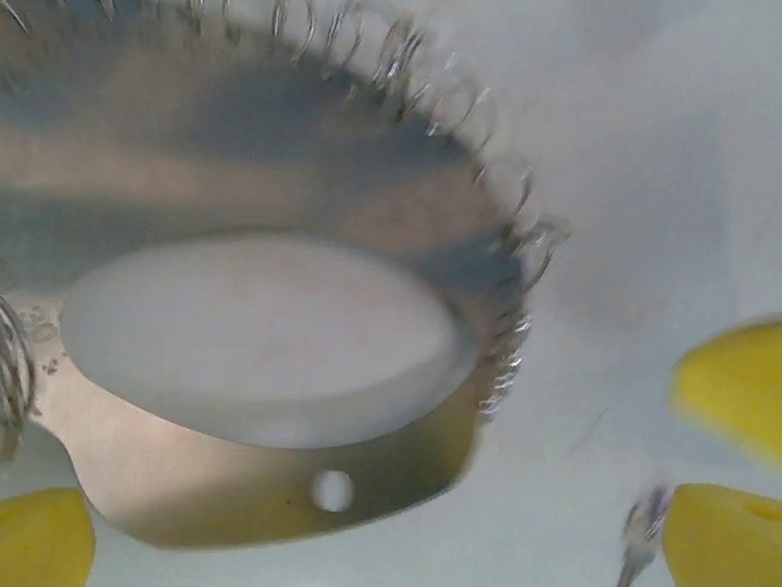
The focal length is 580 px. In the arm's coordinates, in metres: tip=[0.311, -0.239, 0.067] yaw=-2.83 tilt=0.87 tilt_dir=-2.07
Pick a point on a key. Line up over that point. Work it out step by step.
Key: pixel (631, 556)
Going straight down, the gripper lands at: (234, 472)
Gap right in the image ~ 0.185 m
Gap up in the image ~ -0.059 m
Image right, in the arm's axes = (cos(yaw), sin(yaw)) = (cos(-2.83), sin(-2.83)) = (-0.952, -0.307)
Image up, in the arm's axes = (-sin(yaw), cos(yaw)) = (0.307, -0.952)
Move = gap right * image right + gap up * image up = 0.185 * (-0.952, -0.307) + (-0.059) * (0.307, -0.952) = (-0.194, -0.001) m
Target = tip + move = (0.311, -0.239) + (-0.194, -0.001) = (0.117, -0.240) m
Length of the move = sqrt((-0.194)**2 + (-0.001)**2) = 0.194 m
Lined up to begin with (within 0.02 m)? 0.194 >= 0.02, so no
